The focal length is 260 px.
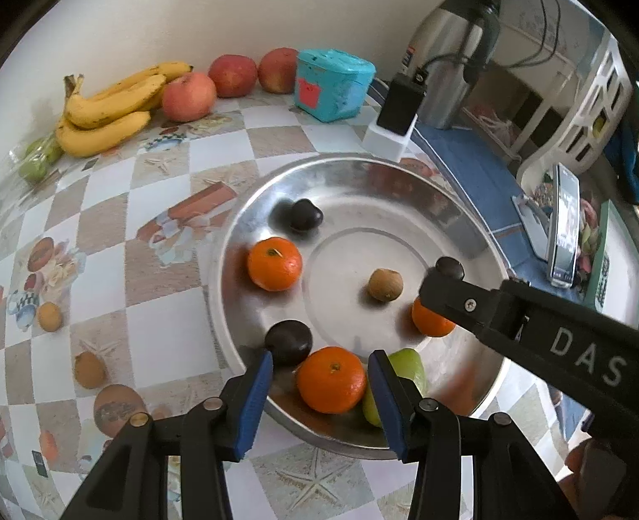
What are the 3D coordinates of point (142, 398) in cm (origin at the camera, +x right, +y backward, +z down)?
(-12.2, -12.6, 9.0)

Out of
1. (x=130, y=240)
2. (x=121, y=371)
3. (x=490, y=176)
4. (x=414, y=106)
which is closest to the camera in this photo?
(x=121, y=371)

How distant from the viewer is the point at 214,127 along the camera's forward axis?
266 mm

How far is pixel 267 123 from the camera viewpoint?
0.926 ft

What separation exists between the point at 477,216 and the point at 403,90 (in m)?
0.168

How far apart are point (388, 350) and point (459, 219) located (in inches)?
5.56

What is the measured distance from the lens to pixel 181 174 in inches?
8.71

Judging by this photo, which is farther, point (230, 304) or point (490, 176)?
point (490, 176)

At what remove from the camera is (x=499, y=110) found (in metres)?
0.421

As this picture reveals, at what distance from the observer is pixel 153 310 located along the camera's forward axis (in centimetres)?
15.8

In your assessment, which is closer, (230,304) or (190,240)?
(230,304)

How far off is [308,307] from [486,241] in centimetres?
17.1

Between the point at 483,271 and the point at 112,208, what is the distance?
35.9cm

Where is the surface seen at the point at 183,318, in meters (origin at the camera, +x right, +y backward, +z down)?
(-0.096, -0.160, 0.039)

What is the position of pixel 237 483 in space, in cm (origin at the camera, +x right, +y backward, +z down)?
(-5.2, -11.1, 13.9)

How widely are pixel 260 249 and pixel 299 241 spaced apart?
0.046 metres

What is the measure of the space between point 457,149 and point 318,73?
243 mm

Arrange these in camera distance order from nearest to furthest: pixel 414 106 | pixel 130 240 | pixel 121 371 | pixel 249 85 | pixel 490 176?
pixel 121 371
pixel 130 240
pixel 414 106
pixel 249 85
pixel 490 176

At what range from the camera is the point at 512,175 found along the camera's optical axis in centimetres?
36.2

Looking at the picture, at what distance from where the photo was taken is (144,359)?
0.140m

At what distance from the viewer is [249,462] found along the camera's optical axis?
4.74 inches

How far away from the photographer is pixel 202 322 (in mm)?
162

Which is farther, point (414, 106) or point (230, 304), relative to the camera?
point (414, 106)
